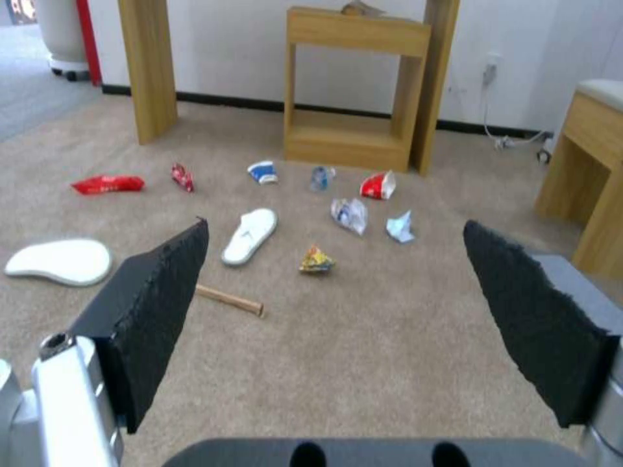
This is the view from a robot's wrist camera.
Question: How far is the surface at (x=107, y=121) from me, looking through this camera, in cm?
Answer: 163.0

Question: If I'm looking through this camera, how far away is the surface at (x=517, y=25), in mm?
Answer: 1736

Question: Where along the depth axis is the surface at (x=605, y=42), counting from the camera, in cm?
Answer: 174.3

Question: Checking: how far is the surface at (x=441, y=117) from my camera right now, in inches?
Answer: 76.9

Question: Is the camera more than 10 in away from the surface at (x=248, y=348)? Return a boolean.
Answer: true

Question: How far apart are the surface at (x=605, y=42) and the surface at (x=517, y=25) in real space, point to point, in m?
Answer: 0.508

